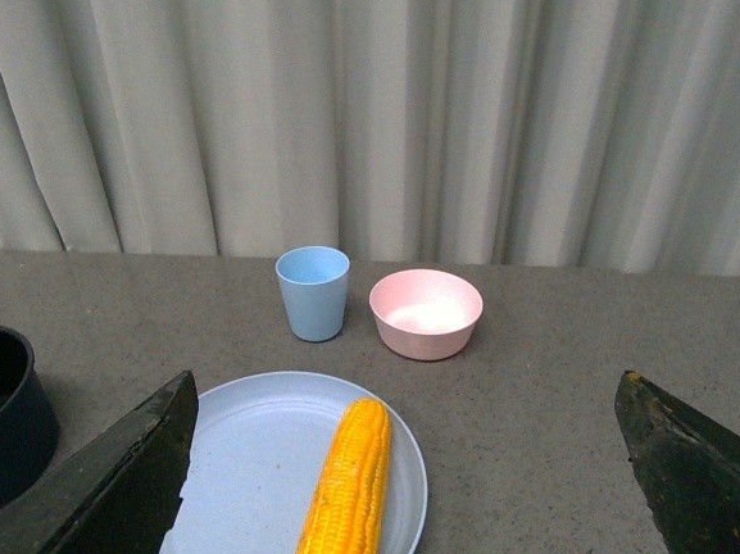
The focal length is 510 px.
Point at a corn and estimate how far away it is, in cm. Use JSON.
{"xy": [348, 480], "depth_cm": 34.4}
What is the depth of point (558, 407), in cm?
46.8
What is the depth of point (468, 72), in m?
0.60
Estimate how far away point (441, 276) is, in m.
0.59
